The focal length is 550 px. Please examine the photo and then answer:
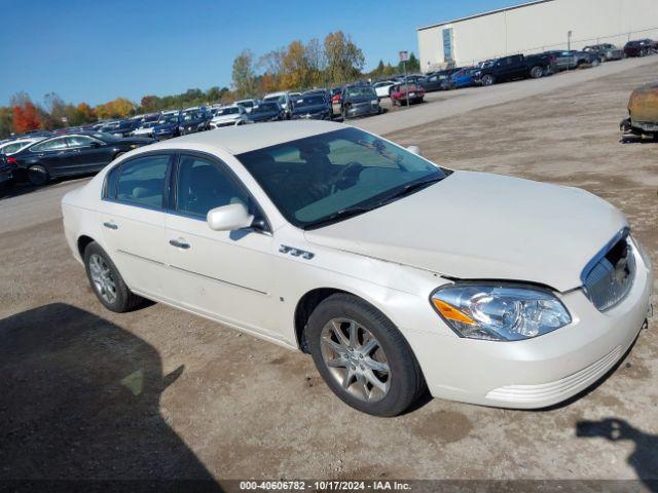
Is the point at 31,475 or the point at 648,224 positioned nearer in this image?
the point at 31,475

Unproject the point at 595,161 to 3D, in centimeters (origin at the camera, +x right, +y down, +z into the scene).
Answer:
(433, -138, 891)

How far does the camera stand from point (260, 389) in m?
3.57

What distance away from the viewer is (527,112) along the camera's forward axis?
58.7ft

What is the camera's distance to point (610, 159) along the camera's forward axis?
350 inches

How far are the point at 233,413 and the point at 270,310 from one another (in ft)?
2.18

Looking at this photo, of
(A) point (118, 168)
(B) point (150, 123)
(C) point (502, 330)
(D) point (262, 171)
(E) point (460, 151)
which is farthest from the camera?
(B) point (150, 123)

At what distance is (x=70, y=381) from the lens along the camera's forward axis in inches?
159

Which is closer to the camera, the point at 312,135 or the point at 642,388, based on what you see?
the point at 642,388

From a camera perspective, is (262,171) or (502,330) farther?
(262,171)

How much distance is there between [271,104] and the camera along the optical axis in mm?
28422

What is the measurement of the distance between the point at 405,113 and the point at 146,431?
2522cm

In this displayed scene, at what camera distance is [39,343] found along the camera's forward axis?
15.7ft

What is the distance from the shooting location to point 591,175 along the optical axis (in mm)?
8031

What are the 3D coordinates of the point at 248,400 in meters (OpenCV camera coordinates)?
(-0.51, 0.98, 3.49)

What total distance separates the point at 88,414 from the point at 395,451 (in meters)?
2.04

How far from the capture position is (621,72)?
31203 millimetres

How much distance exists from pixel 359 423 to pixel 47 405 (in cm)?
220

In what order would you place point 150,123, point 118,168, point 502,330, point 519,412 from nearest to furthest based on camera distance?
point 502,330, point 519,412, point 118,168, point 150,123

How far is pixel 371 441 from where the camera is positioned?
2.92 metres

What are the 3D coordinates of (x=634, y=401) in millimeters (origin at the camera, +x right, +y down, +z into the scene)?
(1611, 815, 2896)

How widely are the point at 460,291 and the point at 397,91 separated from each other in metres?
32.8

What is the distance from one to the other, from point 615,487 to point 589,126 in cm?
1214
